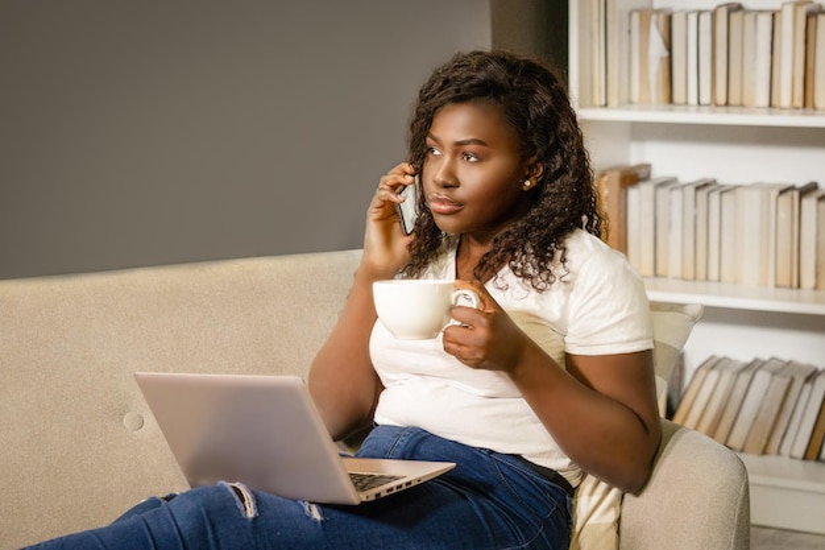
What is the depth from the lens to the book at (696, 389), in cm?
312.7
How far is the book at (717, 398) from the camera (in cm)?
310.0
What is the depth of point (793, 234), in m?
2.980
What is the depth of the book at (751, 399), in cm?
306.6
